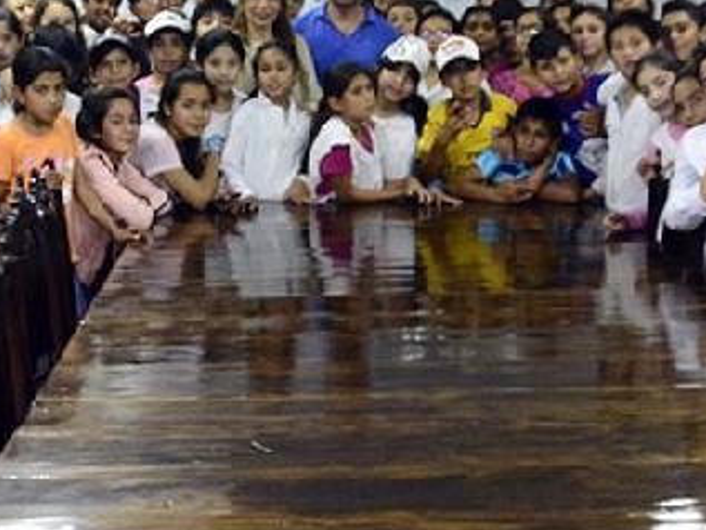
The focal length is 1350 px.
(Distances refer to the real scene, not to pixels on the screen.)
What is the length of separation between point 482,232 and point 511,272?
603 mm

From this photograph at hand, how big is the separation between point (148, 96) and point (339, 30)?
32.2 inches

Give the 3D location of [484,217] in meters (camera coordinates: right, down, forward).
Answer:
(0.38, -0.14, 3.88)

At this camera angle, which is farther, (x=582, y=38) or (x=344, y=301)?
(x=582, y=38)

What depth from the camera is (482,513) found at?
5.14 feet

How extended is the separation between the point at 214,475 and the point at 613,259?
1.69 meters

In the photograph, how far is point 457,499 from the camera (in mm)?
1612

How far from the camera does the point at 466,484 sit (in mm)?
1666

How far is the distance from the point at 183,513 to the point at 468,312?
1.13 meters

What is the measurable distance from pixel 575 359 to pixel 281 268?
1.01m

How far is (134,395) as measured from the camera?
2.04 meters

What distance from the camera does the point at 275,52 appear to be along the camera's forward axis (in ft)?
13.5

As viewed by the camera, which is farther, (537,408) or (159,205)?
(159,205)

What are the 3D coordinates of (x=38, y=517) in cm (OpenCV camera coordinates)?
(-36, 29, 155)

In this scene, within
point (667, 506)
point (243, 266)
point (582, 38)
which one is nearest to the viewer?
point (667, 506)

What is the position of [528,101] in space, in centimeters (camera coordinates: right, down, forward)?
(55, -51, 418)

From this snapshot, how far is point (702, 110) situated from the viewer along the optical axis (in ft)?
11.2

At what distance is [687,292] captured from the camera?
2773 mm

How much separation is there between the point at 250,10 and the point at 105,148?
1.20 meters

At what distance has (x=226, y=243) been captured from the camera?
344cm

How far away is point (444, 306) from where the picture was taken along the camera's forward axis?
266 cm

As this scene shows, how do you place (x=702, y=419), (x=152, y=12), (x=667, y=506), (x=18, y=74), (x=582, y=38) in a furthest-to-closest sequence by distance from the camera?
1. (x=152, y=12)
2. (x=582, y=38)
3. (x=18, y=74)
4. (x=702, y=419)
5. (x=667, y=506)
